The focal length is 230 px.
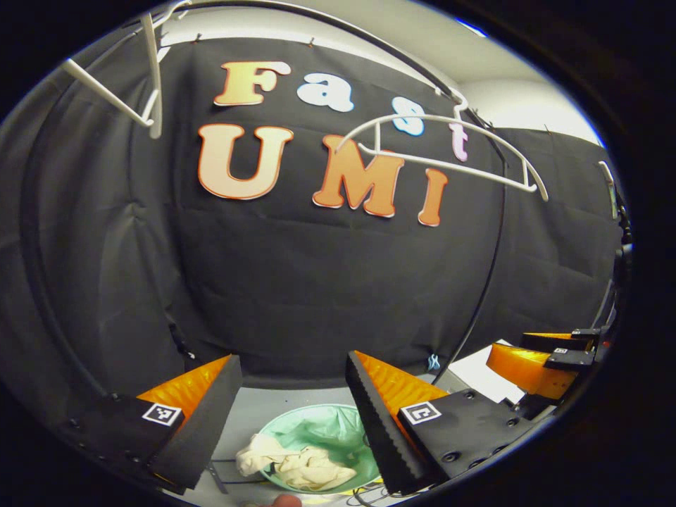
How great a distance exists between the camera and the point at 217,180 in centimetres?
62.6

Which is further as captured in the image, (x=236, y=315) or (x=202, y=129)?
(x=236, y=315)

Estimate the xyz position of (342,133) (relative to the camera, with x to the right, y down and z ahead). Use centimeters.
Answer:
(3.6, -46.2, 67.0)

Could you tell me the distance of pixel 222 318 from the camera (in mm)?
794

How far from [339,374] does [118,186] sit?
4.434 ft

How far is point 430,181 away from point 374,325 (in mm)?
730

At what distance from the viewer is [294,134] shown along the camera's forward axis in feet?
2.07

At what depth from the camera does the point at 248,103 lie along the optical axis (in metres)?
0.56

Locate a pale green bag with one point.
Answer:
(336, 429)

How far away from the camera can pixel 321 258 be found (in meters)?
0.80

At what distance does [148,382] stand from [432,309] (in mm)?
1290

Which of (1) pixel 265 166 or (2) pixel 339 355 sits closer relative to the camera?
(1) pixel 265 166

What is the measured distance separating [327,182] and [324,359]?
2.864 ft

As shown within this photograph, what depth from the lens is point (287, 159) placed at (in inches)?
25.85

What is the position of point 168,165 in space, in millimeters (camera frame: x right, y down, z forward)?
(-576, -365, 570)

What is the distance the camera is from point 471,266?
100.4 centimetres

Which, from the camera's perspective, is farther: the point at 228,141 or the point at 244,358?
the point at 244,358

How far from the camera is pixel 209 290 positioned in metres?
0.75
